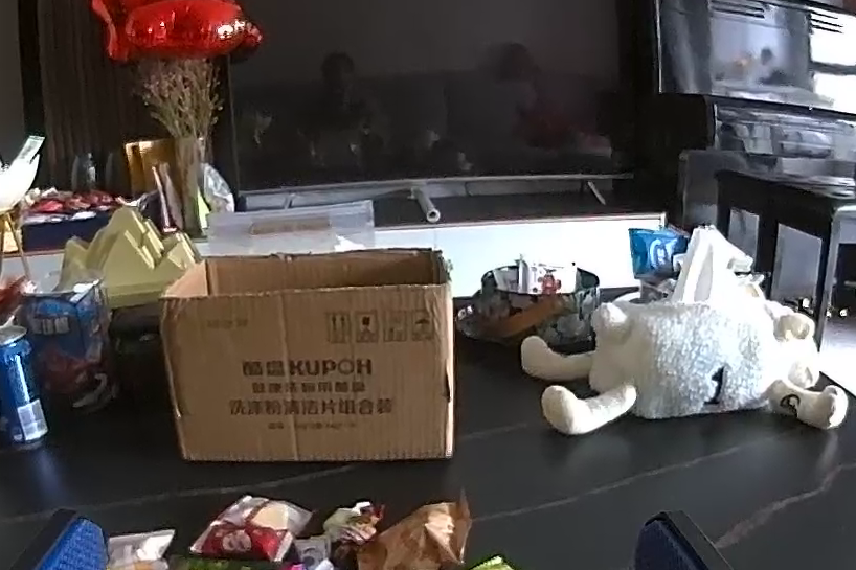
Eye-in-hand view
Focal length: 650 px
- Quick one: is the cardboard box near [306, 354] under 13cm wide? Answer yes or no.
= No
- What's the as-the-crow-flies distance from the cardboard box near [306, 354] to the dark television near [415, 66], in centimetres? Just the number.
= 151.5
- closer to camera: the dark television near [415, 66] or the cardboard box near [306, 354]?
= cardboard box
